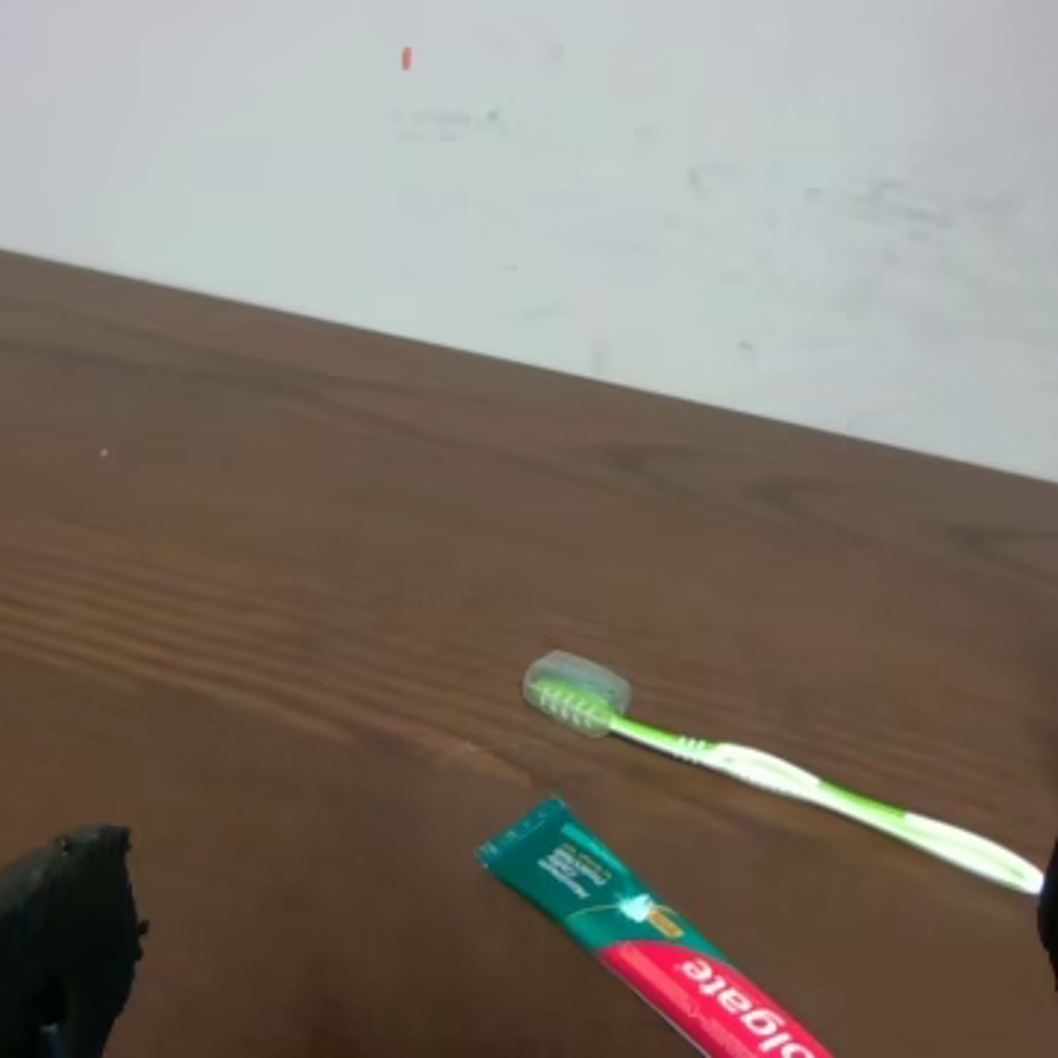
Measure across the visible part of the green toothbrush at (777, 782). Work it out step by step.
Physical size ≈ 18.7 cm
Endpoints: (529, 671), (1022, 893)
Size in the image = √((1022 − 529)² + (893 − 671)²) = 541 px
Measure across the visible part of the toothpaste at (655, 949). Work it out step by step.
Physical size ≈ 2.2 cm
Endpoints: (627, 980), (683, 920)
Size in the image = √((683 − 627)² + (980 − 920)²) = 82 px
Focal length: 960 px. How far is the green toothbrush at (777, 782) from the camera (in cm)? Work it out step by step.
Depth = focal length × physical size / size in the image = 960 × 18.7 / 541 = 33.2 cm
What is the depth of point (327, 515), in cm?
44.3
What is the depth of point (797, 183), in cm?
54.7
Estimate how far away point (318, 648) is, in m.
0.37
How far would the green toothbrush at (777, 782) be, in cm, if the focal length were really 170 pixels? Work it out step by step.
Depth = focal length × physical size / size in the image = 170 × 18.7 / 541 = 5.9 cm
